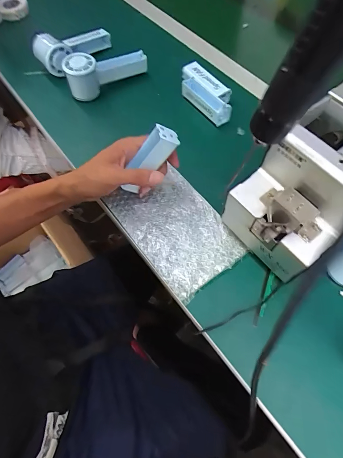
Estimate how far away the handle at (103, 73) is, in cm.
51.5
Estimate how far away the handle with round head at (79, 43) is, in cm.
55.1
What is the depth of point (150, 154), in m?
0.36
